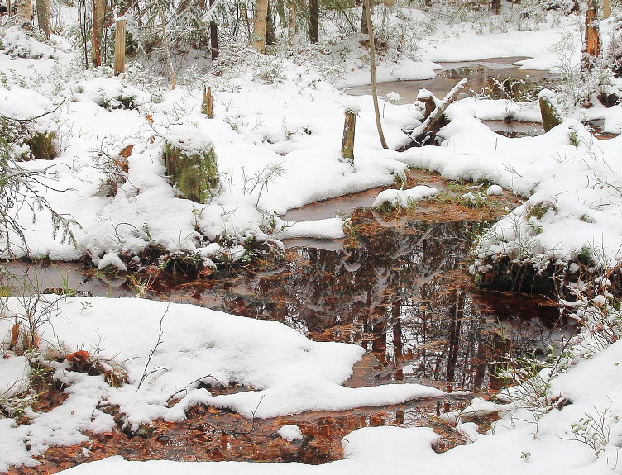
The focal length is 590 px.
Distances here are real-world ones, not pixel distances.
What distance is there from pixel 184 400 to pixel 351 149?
5939 millimetres

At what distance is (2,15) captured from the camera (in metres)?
17.6

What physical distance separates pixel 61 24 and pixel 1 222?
82.4ft

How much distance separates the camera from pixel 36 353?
394cm

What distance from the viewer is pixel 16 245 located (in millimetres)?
6422

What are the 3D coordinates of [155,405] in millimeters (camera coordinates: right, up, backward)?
(-1018, -1099, -3862)

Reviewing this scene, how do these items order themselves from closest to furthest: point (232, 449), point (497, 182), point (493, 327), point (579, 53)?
point (232, 449), point (493, 327), point (497, 182), point (579, 53)

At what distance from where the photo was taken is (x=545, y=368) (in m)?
4.10

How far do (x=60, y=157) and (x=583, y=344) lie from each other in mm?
7236

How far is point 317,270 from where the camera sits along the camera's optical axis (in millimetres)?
6476

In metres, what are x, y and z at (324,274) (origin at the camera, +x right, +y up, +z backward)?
(0.14, -0.40, -6.38)

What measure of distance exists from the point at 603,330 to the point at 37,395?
3569mm

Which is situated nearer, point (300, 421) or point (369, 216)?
point (300, 421)

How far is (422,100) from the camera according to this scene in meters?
11.7

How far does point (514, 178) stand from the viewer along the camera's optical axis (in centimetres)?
843

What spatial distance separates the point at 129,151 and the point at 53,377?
381 cm

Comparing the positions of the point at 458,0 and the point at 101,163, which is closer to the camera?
the point at 101,163

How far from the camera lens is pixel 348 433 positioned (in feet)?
12.4

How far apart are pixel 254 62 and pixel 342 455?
1173cm

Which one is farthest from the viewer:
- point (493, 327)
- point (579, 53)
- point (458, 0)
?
point (458, 0)

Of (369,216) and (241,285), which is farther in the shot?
(369,216)

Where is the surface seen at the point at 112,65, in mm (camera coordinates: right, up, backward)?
(-4708, 4073, -13667)

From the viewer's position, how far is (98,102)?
34.1 ft
